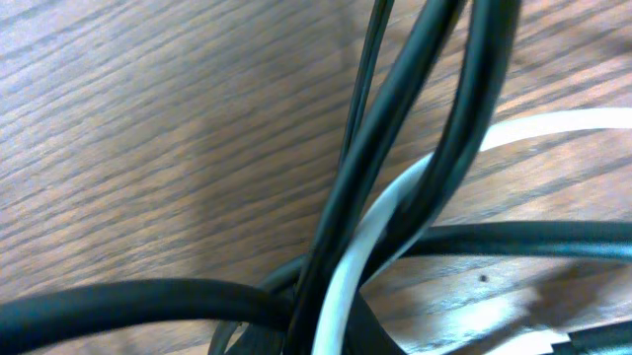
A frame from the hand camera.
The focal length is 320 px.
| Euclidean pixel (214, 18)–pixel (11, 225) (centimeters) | 11.7 |
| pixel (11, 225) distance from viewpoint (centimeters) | 12.9 |
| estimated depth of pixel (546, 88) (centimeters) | 9.9 |
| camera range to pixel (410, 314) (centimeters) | 10.4 |
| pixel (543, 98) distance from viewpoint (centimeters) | 9.9 |
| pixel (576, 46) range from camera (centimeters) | 9.8 |
